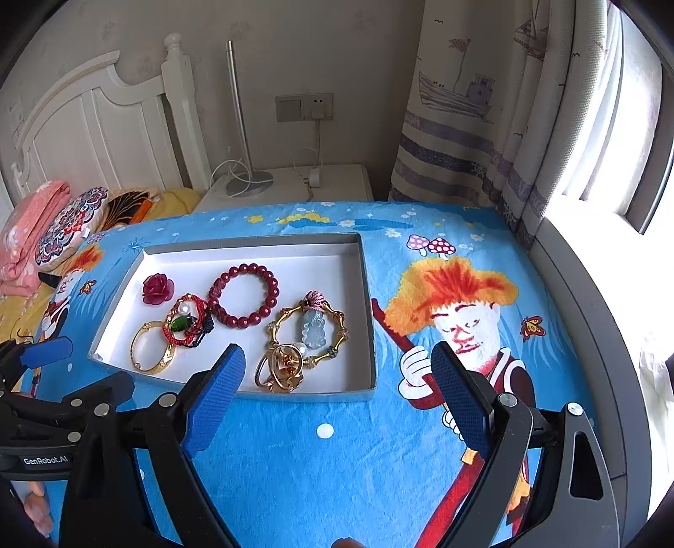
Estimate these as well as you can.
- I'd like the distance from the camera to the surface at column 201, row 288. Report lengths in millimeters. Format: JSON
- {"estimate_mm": 265}
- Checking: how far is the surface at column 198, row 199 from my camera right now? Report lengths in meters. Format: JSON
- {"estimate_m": 0.741}
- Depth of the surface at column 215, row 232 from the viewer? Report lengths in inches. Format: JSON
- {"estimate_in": 12.9}
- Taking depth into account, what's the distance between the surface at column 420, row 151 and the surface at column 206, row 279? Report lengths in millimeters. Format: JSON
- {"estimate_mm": 463}
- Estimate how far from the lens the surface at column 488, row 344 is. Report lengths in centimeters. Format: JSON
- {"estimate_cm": 21.7}
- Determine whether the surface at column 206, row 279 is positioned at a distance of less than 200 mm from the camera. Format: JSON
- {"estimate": false}
